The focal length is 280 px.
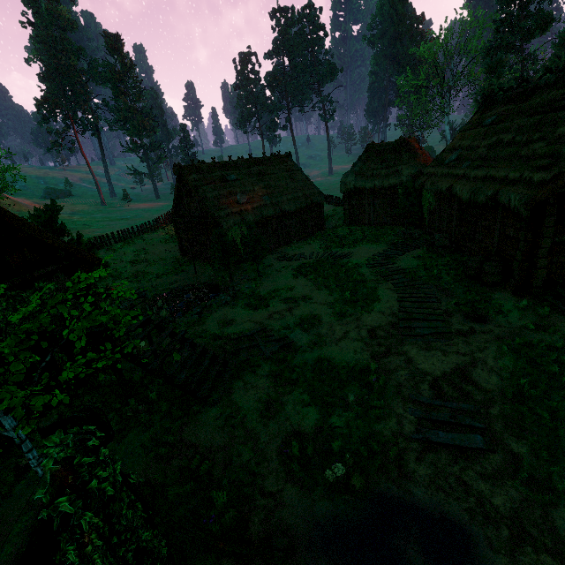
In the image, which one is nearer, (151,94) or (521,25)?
(521,25)

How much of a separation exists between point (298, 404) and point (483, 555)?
12.9 feet

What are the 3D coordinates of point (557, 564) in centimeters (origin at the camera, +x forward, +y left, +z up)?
(384, -373, -383)

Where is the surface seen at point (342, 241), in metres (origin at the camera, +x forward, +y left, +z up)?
(22.20, -4.75, 3.23)

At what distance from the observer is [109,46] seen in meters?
56.5

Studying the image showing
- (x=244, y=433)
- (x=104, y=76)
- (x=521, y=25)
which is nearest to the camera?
(x=244, y=433)

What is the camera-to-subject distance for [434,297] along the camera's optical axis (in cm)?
1123

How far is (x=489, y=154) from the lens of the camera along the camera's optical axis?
13.6 metres

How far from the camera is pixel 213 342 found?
33.7 feet

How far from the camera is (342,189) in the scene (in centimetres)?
2456

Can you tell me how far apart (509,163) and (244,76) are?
69.1 metres

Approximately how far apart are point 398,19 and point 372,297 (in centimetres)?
8121

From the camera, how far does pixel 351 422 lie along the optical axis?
6098mm

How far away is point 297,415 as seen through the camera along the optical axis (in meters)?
6.70

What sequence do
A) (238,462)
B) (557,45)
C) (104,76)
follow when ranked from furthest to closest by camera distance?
1. (104,76)
2. (557,45)
3. (238,462)

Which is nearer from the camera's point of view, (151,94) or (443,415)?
(443,415)

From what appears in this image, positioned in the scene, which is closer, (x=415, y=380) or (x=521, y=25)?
(x=415, y=380)

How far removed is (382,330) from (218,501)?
6.94 m

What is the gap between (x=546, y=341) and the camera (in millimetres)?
7512

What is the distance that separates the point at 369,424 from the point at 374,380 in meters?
1.17

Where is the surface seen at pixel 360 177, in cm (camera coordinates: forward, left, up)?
(2333, -645, 871)

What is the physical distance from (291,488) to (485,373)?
5.34 m

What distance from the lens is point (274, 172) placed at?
26531 millimetres
